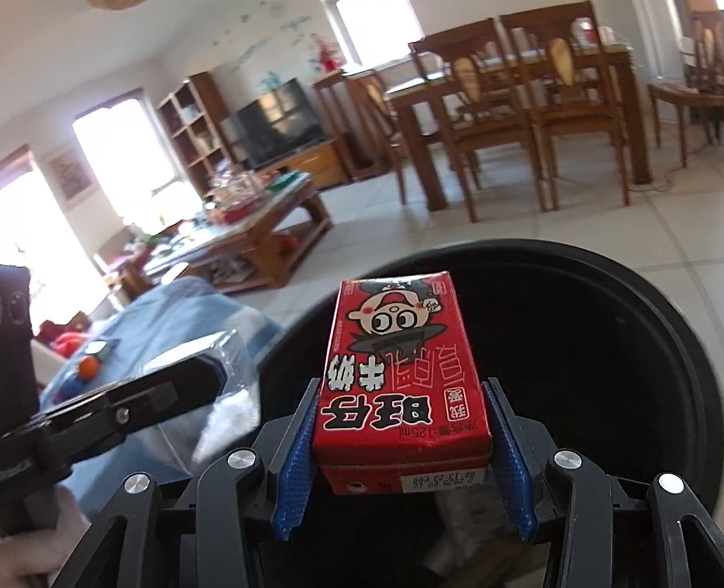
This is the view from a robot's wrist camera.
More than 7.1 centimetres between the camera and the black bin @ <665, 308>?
yes
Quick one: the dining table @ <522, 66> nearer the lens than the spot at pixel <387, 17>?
yes
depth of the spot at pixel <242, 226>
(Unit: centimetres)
approx. 221.3 centimetres
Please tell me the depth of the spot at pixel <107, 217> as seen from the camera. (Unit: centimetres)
approx. 354.5 centimetres
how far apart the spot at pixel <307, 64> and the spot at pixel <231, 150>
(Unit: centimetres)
approx. 149.3 centimetres
